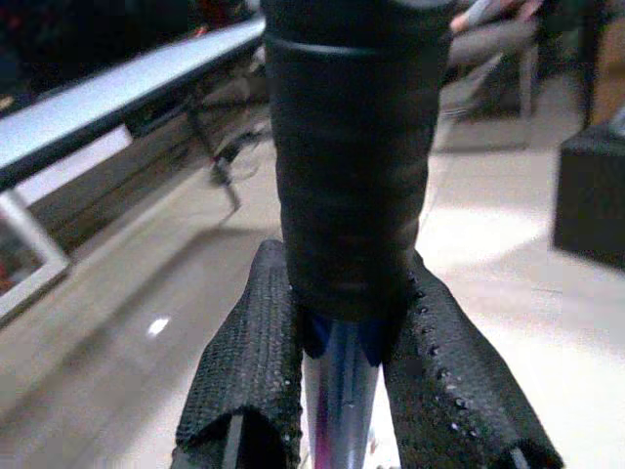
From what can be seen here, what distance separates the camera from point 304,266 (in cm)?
6.7

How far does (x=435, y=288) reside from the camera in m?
0.077

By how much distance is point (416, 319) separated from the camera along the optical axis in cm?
6.9

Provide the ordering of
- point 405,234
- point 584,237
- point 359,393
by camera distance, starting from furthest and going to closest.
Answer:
point 584,237, point 359,393, point 405,234

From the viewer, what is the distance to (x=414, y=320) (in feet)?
0.227

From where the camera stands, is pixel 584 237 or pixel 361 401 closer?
pixel 361 401

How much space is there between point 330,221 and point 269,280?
0.77 inches

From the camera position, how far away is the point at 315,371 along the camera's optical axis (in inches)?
3.53

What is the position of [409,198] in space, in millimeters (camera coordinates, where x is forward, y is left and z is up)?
(62, -15, 5)

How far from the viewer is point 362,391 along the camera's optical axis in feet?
0.298

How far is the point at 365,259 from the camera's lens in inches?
2.54

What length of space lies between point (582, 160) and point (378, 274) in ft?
3.303

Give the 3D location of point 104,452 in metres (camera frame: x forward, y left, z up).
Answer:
(0.931, 0.501, -0.530)

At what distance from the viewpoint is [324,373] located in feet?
0.284

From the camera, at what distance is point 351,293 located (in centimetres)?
6.7

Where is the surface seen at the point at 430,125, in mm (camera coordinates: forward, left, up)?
(63, -19, 17)

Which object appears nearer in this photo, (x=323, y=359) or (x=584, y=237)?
(x=323, y=359)

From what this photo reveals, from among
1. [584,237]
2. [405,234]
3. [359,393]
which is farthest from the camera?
[584,237]

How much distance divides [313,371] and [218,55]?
948 mm

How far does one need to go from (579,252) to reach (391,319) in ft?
3.660
